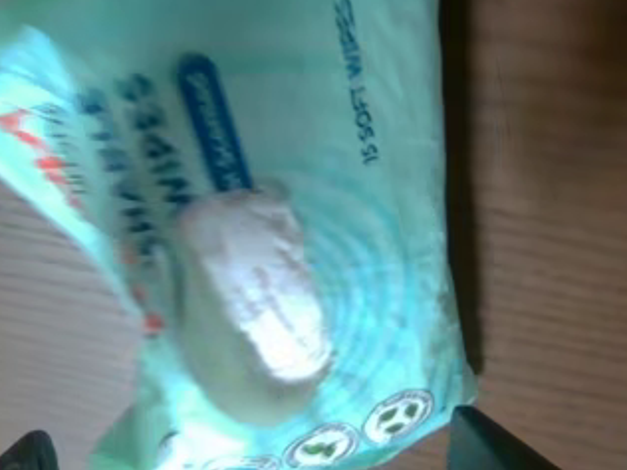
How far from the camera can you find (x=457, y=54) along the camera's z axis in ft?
0.352

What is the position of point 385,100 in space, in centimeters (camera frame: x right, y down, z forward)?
(0.9, -1.7, 8.5)

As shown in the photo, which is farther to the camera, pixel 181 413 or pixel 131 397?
pixel 131 397

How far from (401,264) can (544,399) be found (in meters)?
0.075

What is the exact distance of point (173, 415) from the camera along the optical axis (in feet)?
0.341

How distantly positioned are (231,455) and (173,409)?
13mm

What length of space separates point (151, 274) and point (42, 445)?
2.6 cm

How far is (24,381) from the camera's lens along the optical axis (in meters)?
0.165

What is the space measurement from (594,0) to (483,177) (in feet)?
0.109

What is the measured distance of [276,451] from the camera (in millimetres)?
108

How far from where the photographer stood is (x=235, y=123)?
7.8 cm

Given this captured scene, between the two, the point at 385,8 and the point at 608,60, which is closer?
the point at 385,8

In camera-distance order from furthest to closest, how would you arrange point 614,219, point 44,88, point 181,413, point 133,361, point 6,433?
1. point 6,433
2. point 133,361
3. point 614,219
4. point 181,413
5. point 44,88

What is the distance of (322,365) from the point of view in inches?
4.00

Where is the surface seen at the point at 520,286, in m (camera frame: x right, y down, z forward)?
(0.041, 0.010, 0.135)

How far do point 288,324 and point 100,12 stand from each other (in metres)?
0.050

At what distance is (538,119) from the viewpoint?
0.114 metres

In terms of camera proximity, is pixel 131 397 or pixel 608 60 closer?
pixel 608 60

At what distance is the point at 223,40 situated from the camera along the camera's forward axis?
2.91 inches

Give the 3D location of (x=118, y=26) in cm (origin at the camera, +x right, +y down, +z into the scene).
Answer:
(-2.2, -2.4, 7.1)

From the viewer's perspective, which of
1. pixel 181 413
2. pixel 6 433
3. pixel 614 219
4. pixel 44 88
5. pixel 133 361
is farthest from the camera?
pixel 6 433

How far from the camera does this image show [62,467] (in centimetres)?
18.8

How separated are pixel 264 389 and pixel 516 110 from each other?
0.204ft
